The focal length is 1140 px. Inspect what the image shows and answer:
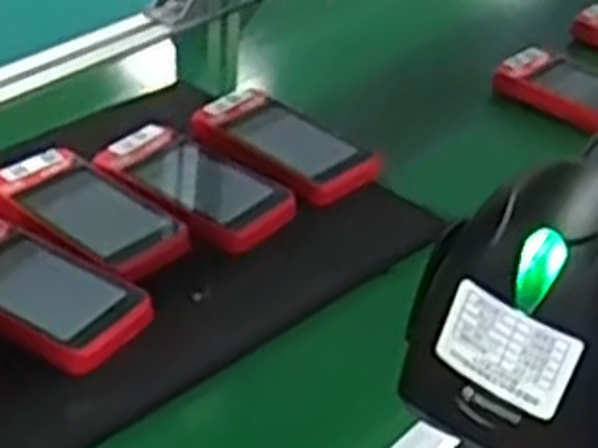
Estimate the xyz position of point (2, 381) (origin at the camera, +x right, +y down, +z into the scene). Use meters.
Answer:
(-0.147, 0.078, 0.563)

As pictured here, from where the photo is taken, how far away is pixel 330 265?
2.223 feet

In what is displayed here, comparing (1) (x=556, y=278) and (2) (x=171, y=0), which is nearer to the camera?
(1) (x=556, y=278)

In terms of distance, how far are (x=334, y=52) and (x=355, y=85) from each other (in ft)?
0.120

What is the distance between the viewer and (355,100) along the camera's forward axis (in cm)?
104.8

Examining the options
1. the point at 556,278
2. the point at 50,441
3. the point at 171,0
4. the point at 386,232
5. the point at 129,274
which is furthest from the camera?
the point at 171,0

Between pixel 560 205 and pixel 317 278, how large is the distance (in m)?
0.362

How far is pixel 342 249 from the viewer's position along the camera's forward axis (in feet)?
2.259

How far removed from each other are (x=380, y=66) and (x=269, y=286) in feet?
1.274

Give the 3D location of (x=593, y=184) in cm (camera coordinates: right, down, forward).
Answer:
(8.0, -1.1, 30.8)

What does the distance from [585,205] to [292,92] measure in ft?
2.595

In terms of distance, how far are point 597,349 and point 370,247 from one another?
1.251ft

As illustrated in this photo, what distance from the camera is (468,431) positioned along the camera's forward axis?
327 mm

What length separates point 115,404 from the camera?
57.5cm

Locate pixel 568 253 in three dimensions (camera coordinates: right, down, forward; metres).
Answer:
(0.071, 0.008, 0.301)

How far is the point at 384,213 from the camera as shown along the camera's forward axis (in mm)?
717

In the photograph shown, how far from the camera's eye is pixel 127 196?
0.687 metres

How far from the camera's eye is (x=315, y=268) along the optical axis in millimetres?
673

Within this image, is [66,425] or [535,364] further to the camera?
[66,425]

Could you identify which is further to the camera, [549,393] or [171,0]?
[171,0]

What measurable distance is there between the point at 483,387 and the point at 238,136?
0.458m

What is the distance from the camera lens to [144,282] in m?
0.626

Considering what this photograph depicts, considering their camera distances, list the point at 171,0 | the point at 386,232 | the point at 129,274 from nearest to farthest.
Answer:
the point at 129,274 → the point at 386,232 → the point at 171,0
